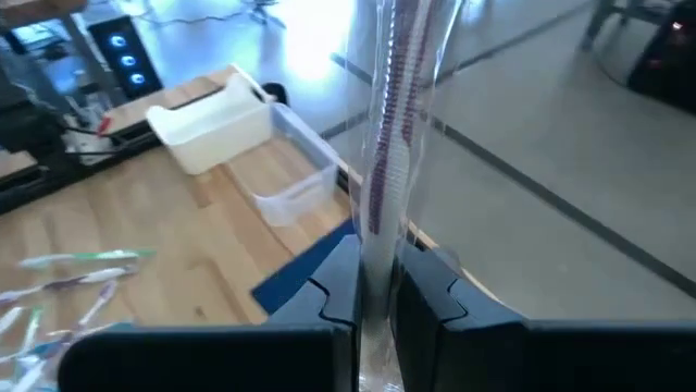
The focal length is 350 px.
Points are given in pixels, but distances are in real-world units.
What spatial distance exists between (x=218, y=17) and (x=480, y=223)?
2779mm

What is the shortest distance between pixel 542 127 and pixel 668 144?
625mm

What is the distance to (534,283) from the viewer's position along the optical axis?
136.6 cm

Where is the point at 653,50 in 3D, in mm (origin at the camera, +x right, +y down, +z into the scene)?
(1761, -810, 2006)

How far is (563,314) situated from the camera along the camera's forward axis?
128.5cm

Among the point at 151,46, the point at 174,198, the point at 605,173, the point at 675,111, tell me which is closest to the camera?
the point at 174,198

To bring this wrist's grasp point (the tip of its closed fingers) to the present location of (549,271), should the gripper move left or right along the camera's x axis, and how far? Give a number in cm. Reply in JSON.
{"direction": "right", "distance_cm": 79.9}

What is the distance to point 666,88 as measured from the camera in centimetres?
203.1

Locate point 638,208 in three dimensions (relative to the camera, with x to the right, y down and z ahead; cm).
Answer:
(132.9, 7.3, 158.7)

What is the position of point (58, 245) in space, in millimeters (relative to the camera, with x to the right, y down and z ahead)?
(-443, 82, 539)

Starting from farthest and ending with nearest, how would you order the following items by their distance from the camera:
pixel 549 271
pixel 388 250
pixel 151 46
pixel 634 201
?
pixel 151 46 > pixel 634 201 > pixel 549 271 > pixel 388 250

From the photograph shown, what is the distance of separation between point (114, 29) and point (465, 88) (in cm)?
206.9

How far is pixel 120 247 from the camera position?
53.2 cm

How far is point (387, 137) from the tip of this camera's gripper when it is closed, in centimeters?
3.9

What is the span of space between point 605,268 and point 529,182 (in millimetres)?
489

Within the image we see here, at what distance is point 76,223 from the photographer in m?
0.565

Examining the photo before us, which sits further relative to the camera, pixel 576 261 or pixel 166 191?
pixel 576 261

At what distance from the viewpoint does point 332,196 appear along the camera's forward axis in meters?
0.584

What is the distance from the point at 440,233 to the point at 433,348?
1520 mm

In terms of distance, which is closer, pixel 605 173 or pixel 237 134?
pixel 237 134

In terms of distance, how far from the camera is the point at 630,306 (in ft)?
4.255

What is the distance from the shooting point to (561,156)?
1.811 m

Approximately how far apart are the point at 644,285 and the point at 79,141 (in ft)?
6.027

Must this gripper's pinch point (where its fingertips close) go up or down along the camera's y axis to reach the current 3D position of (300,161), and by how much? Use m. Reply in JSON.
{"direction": "up", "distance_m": 0.074}

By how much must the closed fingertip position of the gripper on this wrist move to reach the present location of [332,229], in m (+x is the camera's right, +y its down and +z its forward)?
(-0.031, 0.037, 0.432)

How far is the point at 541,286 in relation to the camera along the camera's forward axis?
135.5 cm

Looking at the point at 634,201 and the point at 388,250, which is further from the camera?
the point at 634,201
